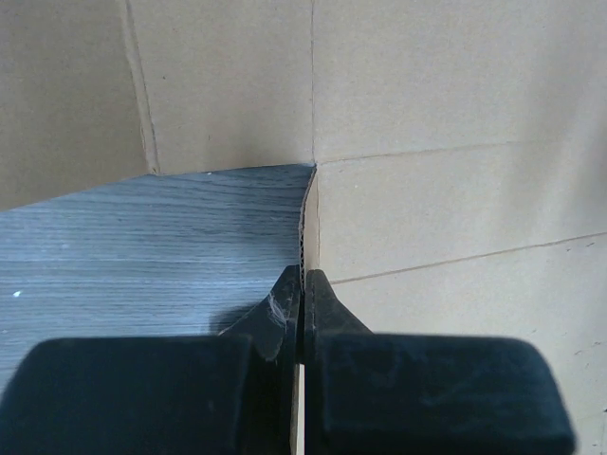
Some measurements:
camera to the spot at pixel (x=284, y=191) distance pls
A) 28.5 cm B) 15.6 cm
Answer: B
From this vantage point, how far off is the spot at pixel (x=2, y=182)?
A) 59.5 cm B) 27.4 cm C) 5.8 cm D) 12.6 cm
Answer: D
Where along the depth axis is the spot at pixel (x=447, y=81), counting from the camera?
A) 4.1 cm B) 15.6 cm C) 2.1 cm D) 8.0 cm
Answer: B
